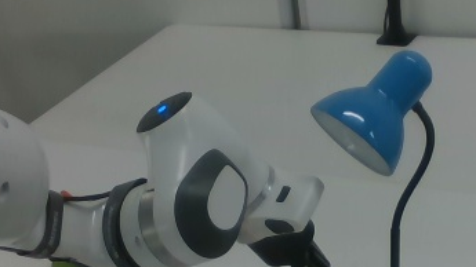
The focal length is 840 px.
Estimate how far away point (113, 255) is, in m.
0.837
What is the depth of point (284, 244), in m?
0.937
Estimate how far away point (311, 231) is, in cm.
95.8
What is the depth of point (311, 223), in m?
0.967
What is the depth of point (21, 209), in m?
0.635
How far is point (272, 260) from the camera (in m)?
0.953
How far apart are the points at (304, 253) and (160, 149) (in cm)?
22.2
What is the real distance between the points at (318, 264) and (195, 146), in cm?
23.8
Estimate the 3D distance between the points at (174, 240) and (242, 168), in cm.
12.4
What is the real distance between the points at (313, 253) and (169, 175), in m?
0.240
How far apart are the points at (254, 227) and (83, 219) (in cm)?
18.0
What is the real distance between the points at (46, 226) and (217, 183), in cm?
16.5
